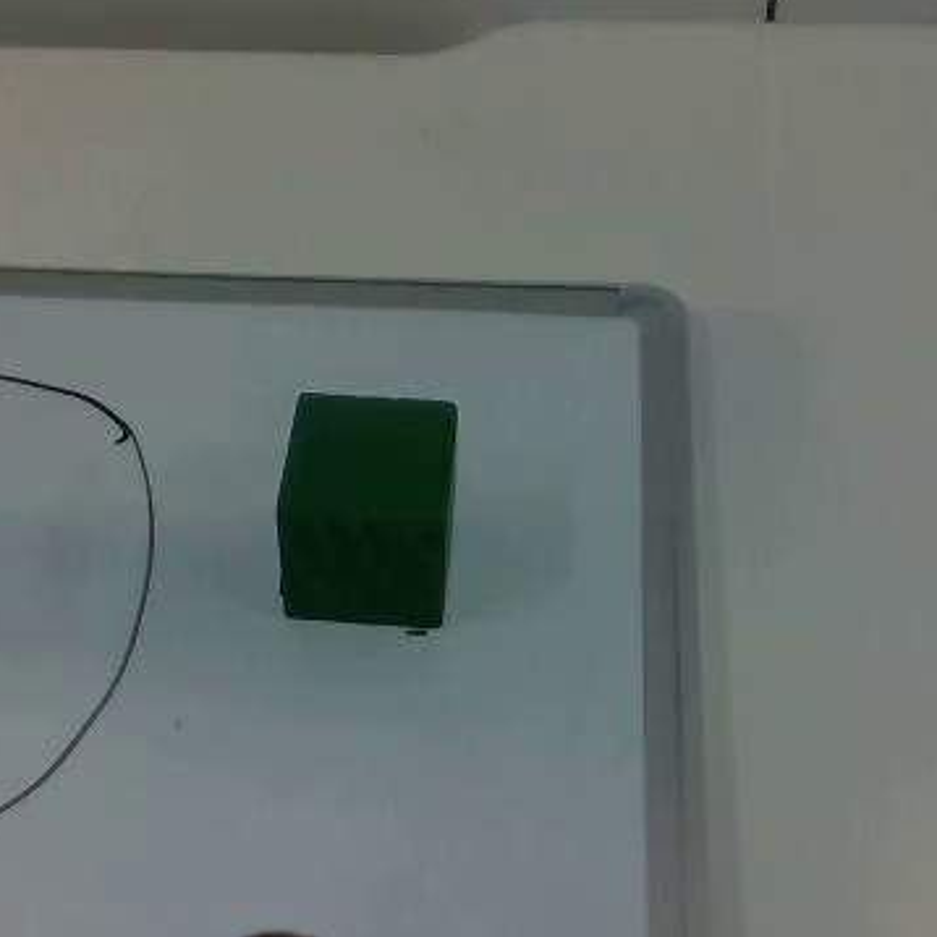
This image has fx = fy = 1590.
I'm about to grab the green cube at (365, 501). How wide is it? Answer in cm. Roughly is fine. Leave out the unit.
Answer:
5
